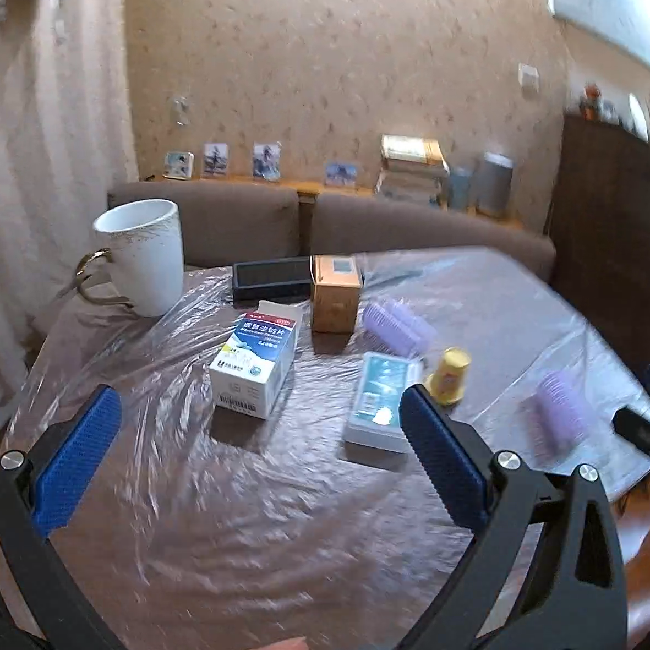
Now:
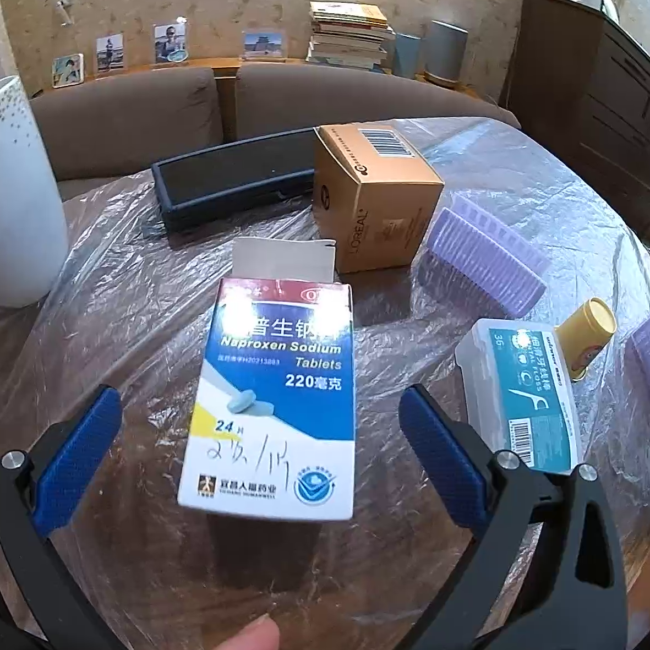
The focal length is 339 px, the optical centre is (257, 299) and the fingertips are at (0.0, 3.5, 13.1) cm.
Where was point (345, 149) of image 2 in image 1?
[319, 268]
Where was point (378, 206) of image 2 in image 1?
[327, 297]
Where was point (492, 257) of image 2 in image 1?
[389, 327]
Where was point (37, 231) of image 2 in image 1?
[169, 280]
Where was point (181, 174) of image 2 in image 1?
[248, 272]
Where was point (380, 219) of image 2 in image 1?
[328, 303]
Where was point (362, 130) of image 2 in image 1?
[335, 259]
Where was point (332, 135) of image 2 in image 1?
[316, 261]
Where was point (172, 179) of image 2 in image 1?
[242, 274]
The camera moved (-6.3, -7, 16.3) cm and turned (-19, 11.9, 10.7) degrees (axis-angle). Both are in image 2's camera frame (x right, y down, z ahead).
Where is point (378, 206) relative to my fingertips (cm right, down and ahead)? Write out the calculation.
In image 1: (327, 297)
Lens distortion: small
Without the rotation = (327, 297) rotated by (19, -11.9, -10.7) degrees = (245, 174)
Parallax in x = 245 − 378 = -133 px
Pixels from centre = 245 − 257 = -12 px
Depth = (focal length × move right − pixels from centre × move ahead) / parallax = (339 × (-6.3) − (-12) × 16.3) / (-133) = (-2135.7 − (-195.6)) / (-133) = -1940.1 / (-133) = 14.6 cm
Right of the camera ≈ 5.6 cm
Down from the camera ≈ -4.3 cm
Offset = (right, down, depth) − fingertips = (5.6, -4.3, 14.6) − (0.0, 3.5, 13.1) = (5.6, -7.8, 1.5) cm
Would the fingertips close on that exact spot? no
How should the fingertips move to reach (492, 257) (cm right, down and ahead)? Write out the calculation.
In image 1: (389, 327)
Lens distortion: too large to triangulate
Depth ≈ 13.8 cm
Right of the camera ≈ 11.7 cm
Down from the camera ≈ -2.1 cm
Offset = (right, down, depth) − fingertips = (11.7, -2.1, 13.8) − (0.0, 3.5, 13.1) = (11.7, -5.6, 0.7) cm
Would the fingertips close on that exact spot? no
